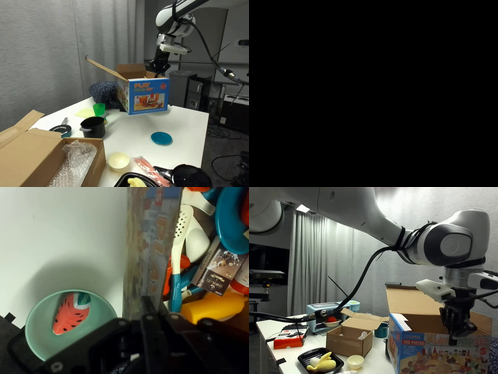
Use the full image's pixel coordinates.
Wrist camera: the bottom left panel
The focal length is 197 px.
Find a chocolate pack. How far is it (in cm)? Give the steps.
Location: (218, 268)
Edge pixels: (206, 290), (228, 251)
Apparent size = √((228 - 206)² + (290 - 251)²) = 45 px
Actual size ≈ 6.1 cm
Depth = focal length · actual size / apparent size = 197 · 6.1 / 45 = 26.7 cm
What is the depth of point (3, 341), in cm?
127.7
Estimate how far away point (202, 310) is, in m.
0.290
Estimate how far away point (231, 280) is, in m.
0.289
